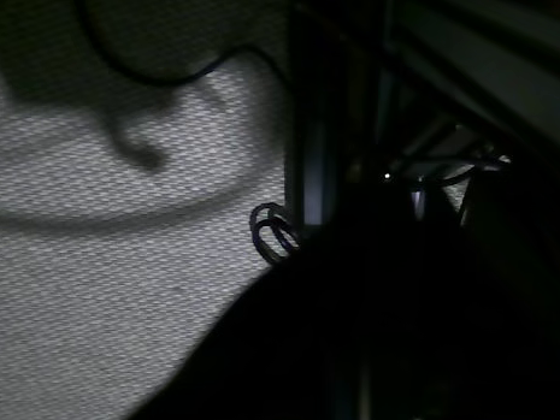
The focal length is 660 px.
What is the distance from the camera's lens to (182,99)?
57.0 centimetres

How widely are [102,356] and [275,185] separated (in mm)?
245

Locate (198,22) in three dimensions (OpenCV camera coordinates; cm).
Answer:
(-6.0, -14.5, 54.9)

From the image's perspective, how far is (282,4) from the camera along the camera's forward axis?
21.20 inches

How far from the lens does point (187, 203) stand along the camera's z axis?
1.972 feet

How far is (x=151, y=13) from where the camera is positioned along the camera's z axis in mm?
549

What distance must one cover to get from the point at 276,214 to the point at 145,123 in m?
0.132

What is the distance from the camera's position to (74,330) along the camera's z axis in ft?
2.146

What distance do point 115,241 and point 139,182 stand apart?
0.062 metres

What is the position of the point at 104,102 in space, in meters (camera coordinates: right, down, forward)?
(-0.138, -0.085, 0.575)

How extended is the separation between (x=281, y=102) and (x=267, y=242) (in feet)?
0.415

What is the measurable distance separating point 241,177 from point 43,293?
216 mm

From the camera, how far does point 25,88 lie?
1.889ft

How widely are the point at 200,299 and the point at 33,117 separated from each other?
0.679 ft

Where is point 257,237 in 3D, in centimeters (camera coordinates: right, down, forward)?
(-1.8, 2.6, 60.9)

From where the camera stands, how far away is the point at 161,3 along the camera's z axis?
21.49 inches

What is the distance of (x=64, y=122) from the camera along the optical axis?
583 millimetres

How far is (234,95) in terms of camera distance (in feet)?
1.854
